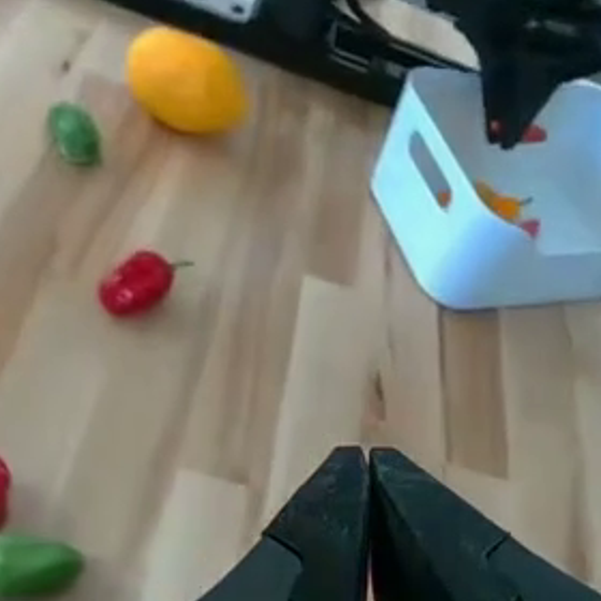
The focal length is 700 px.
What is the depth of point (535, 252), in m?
0.389
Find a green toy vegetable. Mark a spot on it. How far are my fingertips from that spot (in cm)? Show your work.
Where the fingertips would meet: pixel (373, 484), depth ≈ 11.0 cm
Green toy vegetable: pixel (74, 129), depth ≈ 39.7 cm
Forward = object depth - fingertip depth = 39.7 - 11.0 = 28.7 cm
Right of the fingertips ≈ -14.5 cm
Down from the fingertips ≈ -15.2 cm
Straight-line distance = sqrt(forward^2 + right^2 + down^2) = sqrt(28.7^2 + (-14.5)^2 + (-15.2)^2) = 35.6 cm
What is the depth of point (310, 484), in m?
0.088
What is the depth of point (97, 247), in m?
0.375
